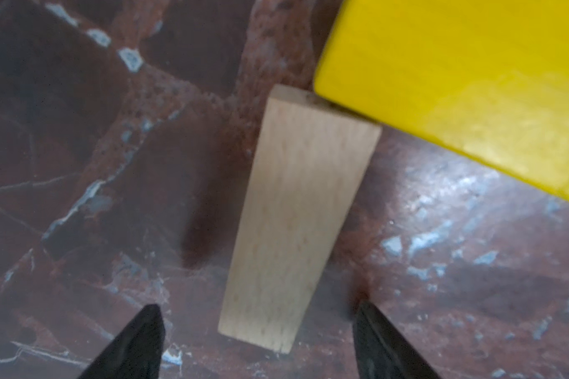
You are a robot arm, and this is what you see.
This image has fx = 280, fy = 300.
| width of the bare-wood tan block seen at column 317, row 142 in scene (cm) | 2.4 |
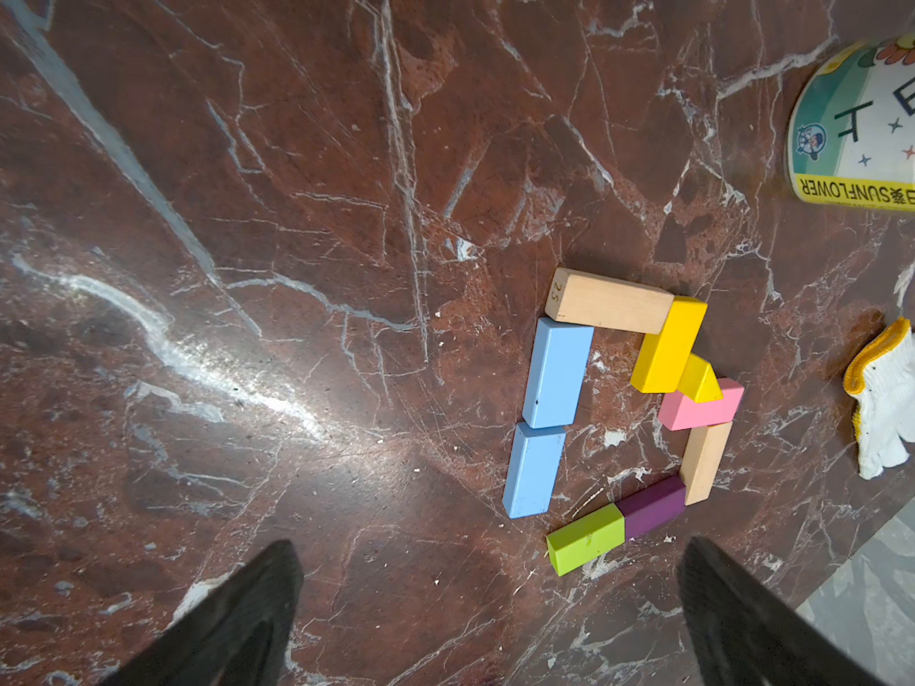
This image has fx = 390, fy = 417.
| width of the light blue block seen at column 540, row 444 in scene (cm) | 3.2 |
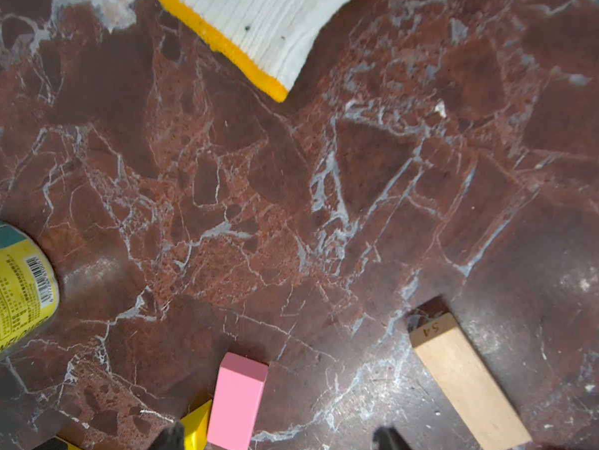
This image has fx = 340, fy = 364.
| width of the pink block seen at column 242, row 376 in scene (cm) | 3.0 |
